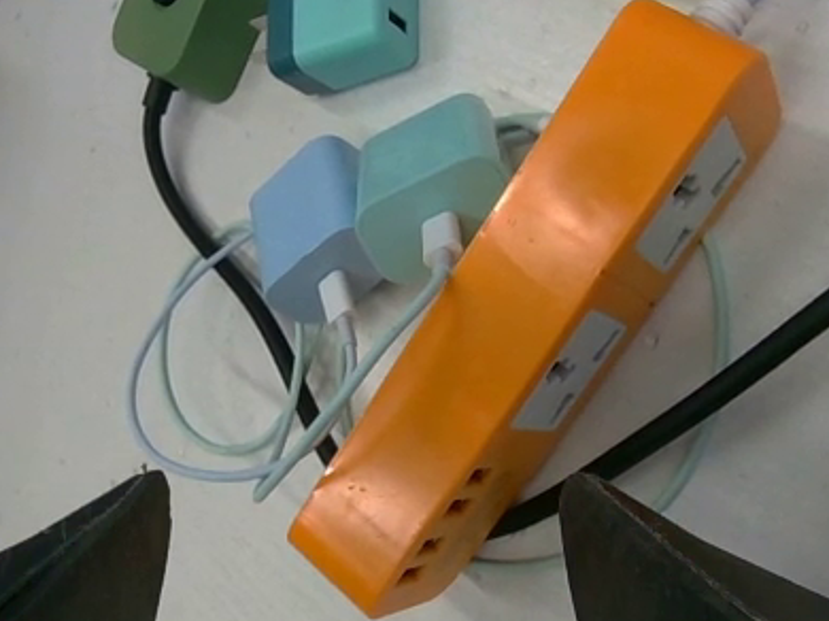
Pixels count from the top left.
**Looking through the wrist camera, on which side of the gripper would you not find the socket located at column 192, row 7: right or left?**
right

**Were the photo printed and hung upside down on a wall, which of the teal plug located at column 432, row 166 or the socket would be seen nearer the ceiling?**
the teal plug

**If a scanner read the photo column by column starting from the left, which would it reach first: the socket or the teal plug?**
the socket

